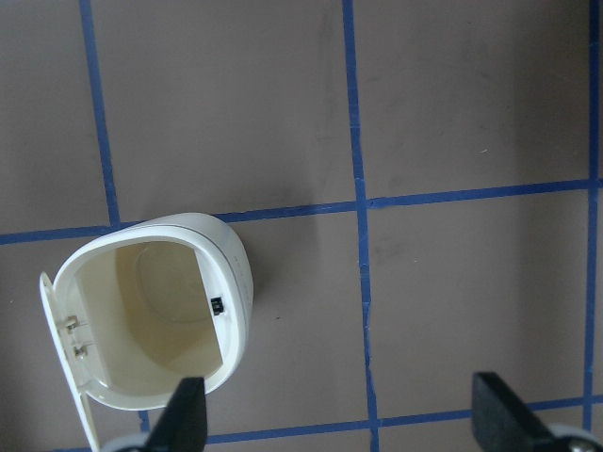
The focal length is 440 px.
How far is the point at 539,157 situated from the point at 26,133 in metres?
0.496

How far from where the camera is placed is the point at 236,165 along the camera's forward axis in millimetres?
423

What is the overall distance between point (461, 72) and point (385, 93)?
0.246 feet

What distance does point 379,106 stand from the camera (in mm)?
420

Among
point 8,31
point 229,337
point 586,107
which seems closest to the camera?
point 229,337

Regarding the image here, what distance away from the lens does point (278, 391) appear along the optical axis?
462 mm

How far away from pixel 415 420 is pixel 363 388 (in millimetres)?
70

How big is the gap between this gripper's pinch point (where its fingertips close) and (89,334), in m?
0.219

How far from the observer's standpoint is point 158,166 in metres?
0.420

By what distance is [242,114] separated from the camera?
416 millimetres

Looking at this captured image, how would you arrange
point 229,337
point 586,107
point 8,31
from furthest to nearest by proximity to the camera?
point 586,107
point 8,31
point 229,337

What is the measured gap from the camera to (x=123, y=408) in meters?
0.309

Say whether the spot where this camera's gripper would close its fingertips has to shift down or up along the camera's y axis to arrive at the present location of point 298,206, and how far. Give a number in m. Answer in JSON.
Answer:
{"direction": "up", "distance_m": 0.076}

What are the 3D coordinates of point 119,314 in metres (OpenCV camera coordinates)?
(-0.171, 0.084, 0.396)

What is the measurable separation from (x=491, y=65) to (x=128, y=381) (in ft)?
1.393

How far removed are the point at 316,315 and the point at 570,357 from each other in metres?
0.281

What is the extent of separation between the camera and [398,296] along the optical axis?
45.1 centimetres

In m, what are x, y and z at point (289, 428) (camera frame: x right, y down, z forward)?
(-0.019, 0.223, 0.470)

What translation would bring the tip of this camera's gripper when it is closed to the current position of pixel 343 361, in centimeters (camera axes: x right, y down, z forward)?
(2.7, 8.6, 30.0)

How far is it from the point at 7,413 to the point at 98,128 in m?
0.318

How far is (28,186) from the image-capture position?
41.6 centimetres

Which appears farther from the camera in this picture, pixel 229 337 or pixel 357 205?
pixel 357 205

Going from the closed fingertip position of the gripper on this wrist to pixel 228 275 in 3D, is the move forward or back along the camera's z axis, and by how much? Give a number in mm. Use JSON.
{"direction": "forward", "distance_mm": 145}

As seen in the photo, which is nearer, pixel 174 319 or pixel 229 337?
pixel 229 337

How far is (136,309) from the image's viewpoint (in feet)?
1.387

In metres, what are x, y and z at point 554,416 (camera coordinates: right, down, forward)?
(0.274, 0.215, 0.480)
